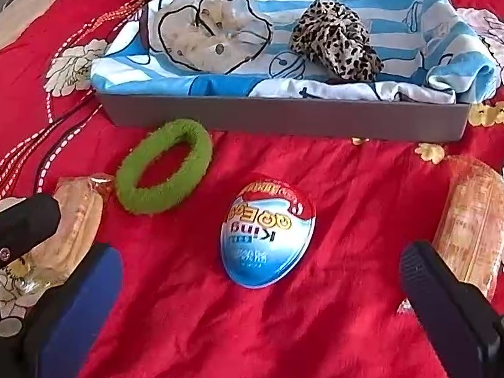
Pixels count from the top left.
(1) If a waterline drawn on the image rose steadily from its bottom edge, which of the egg-shaped toy pack or the leopard scrunchie @ (333, 41) would it reach last?
Solution: the leopard scrunchie
(2) If a gripper meant to grasp the leftmost of the leopard scrunchie @ (333, 41) or the white scrunchie @ (214, 30) in the image slipped onto the other one, which did it end up grasping?
Solution: the leopard scrunchie
(3) After the leopard scrunchie @ (333, 41) and the white scrunchie @ (214, 30) trade places, the leopard scrunchie @ (333, 41) ends up on which side of where it started in the image, left or right?
Solution: left
